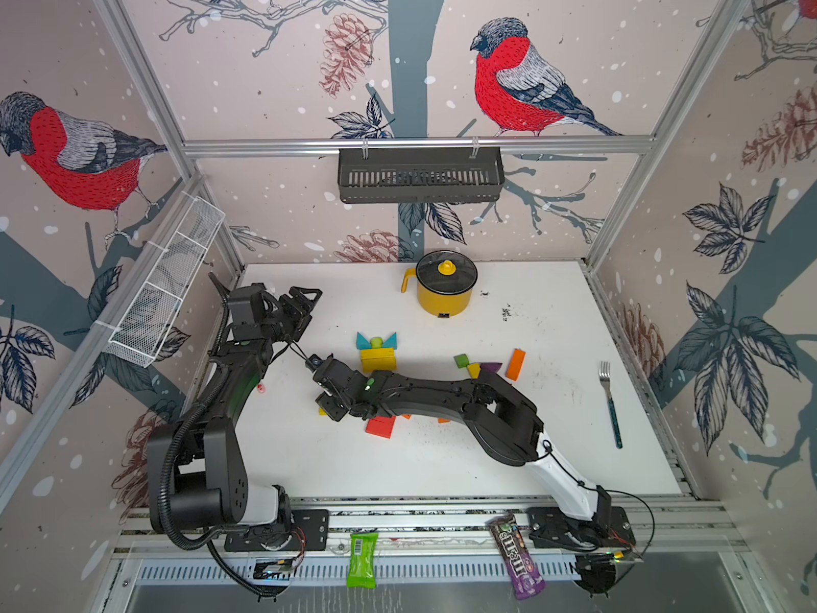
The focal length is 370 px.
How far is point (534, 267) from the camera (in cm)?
123.1
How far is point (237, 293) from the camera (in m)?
0.691
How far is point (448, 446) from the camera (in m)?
0.859
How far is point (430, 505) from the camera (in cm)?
78.8
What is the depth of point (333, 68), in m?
0.841
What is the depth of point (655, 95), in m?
0.866
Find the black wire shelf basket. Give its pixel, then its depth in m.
(394, 174), 1.075 m
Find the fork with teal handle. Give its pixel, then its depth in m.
(604, 367), 0.962 m
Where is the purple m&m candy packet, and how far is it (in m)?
(527, 581), 0.682 m
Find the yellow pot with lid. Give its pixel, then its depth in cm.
(447, 279), 110.1 cm
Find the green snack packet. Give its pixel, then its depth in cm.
(363, 546), 71.6 cm
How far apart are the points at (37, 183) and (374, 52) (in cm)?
67.5
